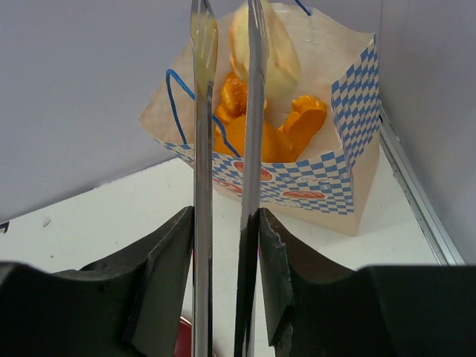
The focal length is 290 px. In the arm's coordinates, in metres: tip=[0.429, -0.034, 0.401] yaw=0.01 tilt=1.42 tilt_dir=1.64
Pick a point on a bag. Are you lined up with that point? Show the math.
Bag: pixel (321, 190)
Where the gripper would land if lowered straight down: (322, 306)
Offset right in the image ≈ 0.037 m
Offset up in the image ≈ 0.105 m
Image right, in the arm's axes = (cos(yaw), sin(yaw)) = (cos(0.01), sin(0.01)) = (1.000, 0.010)
Image up, in the arm's axes = (-sin(yaw), cos(yaw)) = (-0.010, 1.000)
Move = offset right · image right + offset up · image up = 0.037 · (1.000, 0.010) + 0.105 · (-0.010, 1.000) = (0.036, 0.105) m
New position = tip + move = (0.429, -0.034) + (0.036, 0.105) = (0.465, 0.071) m
Distance to move = √(0.036² + 0.105²) = 0.111 m
Lined up (within 0.02 m)? 0.111 ≥ 0.02, so no
